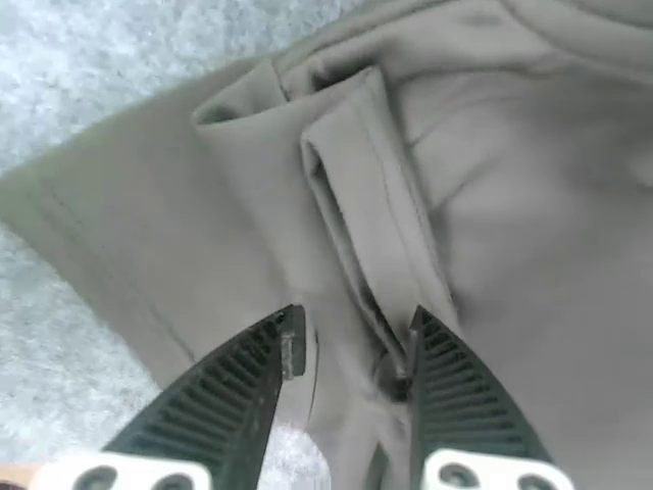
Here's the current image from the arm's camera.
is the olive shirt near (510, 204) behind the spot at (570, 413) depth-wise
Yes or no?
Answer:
No.
